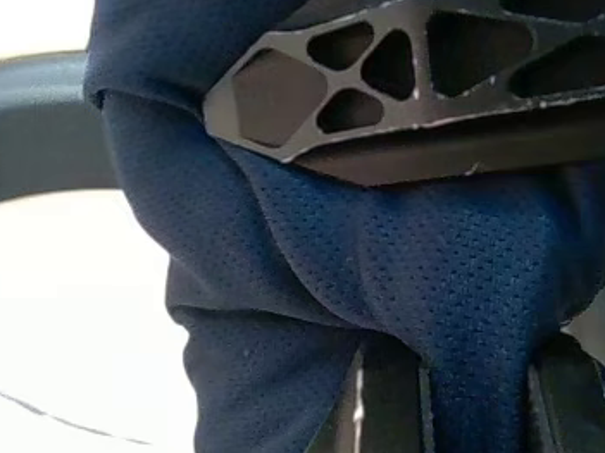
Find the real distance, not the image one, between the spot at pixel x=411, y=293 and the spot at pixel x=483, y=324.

approximately 1.1 cm

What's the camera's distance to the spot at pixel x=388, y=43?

approximately 9.5 cm

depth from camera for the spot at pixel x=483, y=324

approximately 9.0 cm

